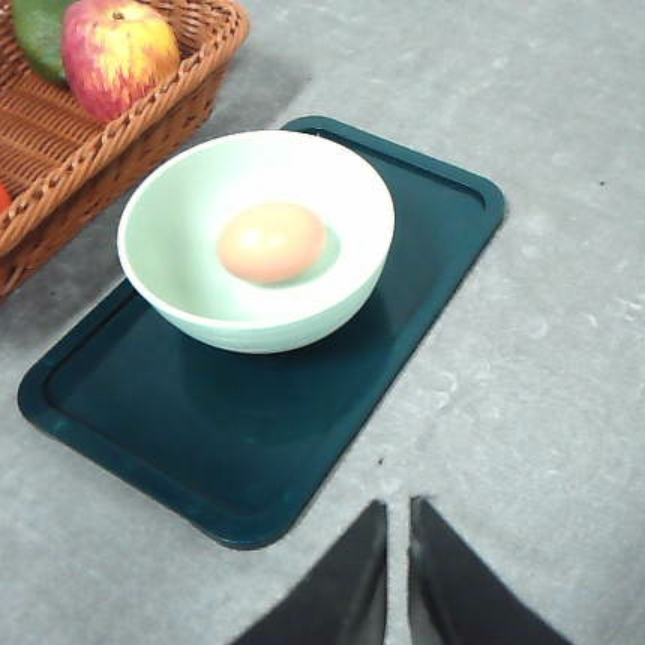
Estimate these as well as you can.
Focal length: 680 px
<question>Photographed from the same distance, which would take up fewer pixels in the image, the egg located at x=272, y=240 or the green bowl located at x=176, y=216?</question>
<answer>the egg</answer>
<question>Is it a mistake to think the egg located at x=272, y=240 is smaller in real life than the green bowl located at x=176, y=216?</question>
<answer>no</answer>
